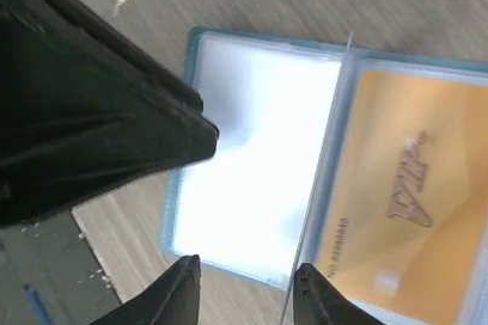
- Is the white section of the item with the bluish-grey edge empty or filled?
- It appears empty.
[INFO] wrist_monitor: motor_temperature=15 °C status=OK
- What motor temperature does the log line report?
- The log line reports a motor temperature of 15 °C.
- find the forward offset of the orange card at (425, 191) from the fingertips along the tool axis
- 1.2 inches.
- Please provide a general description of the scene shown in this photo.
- A dark gripper reaches over a wooden-looking surface on which a shallow item with a bluish-grey edge is lying. One part of the item is plain white, while the other holds a flat, orange-tan piece bearing dark markings. A darker, speckled area is visible at the lower left.
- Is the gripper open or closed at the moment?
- Nearly closed, with a thin edge between its tips.
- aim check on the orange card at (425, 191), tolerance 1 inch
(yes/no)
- No.
